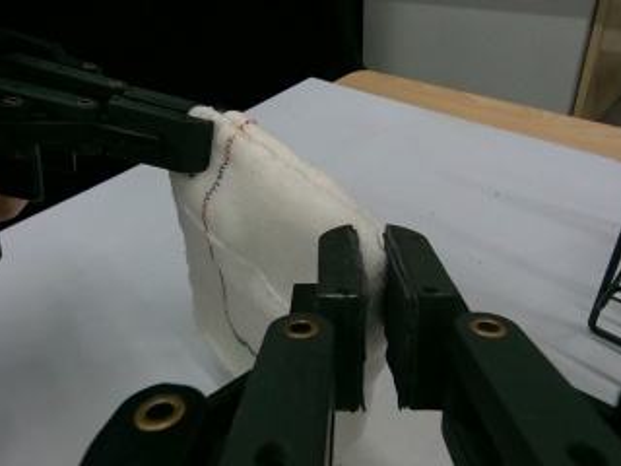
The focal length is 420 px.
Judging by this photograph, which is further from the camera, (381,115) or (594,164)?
(381,115)

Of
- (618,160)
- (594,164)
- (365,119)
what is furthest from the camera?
(365,119)

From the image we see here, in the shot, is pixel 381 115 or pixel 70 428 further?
pixel 381 115

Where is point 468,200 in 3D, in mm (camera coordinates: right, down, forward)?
(133, -27, 348)

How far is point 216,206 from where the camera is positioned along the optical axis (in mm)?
176

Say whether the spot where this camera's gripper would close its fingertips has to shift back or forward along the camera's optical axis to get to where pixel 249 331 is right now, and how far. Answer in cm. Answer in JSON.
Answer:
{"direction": "forward", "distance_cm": 7.5}

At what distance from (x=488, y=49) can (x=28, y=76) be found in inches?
60.69

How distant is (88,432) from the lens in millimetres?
254

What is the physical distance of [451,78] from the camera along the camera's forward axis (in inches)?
62.30

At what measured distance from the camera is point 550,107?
4.476 feet

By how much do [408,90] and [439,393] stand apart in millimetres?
556

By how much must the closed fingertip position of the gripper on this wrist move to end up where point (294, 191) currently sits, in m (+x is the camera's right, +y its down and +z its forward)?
(-0.020, -0.020, 0.028)

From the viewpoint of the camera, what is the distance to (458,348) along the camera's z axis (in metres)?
0.065

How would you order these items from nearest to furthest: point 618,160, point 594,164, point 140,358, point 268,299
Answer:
point 268,299, point 140,358, point 594,164, point 618,160

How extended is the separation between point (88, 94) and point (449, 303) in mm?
179

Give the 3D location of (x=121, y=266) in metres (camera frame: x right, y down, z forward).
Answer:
(-0.159, 0.029, 0.364)

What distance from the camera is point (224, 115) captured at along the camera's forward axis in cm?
17.8

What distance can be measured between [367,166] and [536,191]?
0.154 metres

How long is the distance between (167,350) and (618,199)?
1.161ft

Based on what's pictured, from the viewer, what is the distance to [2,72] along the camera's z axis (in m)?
0.179

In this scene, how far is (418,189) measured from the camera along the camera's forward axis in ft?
1.223

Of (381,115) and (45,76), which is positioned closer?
(45,76)

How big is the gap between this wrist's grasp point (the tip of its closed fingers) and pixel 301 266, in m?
0.037

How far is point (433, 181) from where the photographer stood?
37.6 centimetres

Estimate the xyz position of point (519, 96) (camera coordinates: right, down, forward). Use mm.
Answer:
(726, -476, 1422)

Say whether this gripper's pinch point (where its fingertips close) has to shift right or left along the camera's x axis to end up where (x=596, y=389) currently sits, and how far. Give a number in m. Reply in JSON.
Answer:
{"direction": "right", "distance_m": 0.138}

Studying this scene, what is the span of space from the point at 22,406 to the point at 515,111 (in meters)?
0.536
